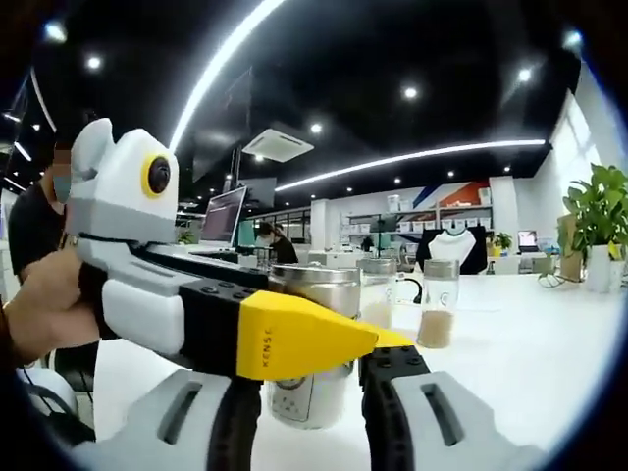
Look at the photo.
* **point (335, 216) observed depth:** 580cm
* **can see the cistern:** no
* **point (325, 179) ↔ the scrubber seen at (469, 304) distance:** not in view
* **camera depth of point (481, 201):** 350cm
